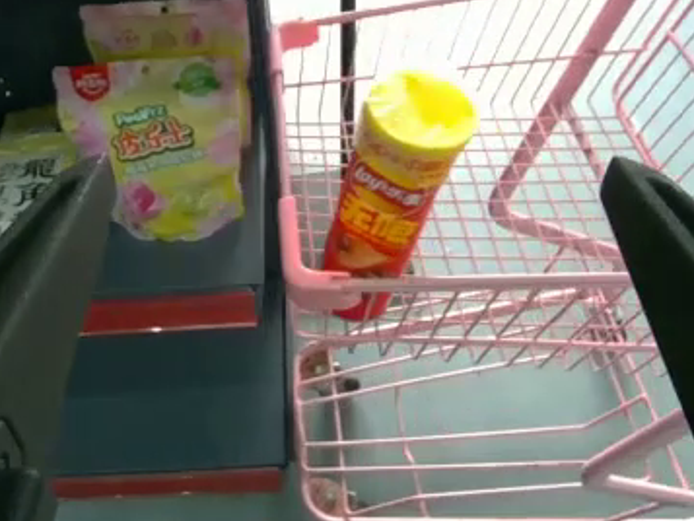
The yellow lid — how wide is it in reality in inches? Leave out the unit.
2.6
